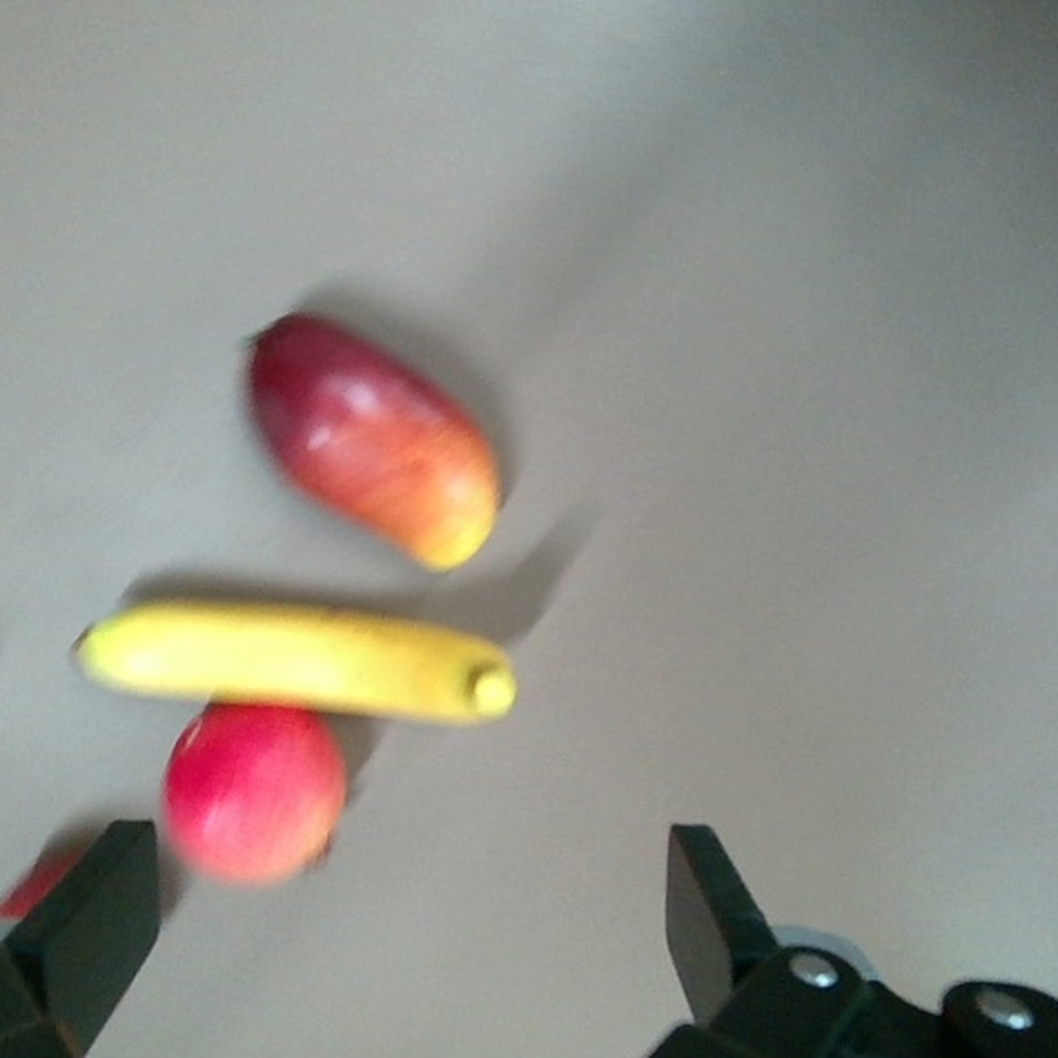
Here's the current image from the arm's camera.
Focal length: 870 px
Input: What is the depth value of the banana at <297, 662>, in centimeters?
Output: ~37 centimeters
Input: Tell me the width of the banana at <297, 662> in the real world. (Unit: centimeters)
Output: ~4 centimeters
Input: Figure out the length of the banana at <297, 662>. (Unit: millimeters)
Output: ~185 millimeters
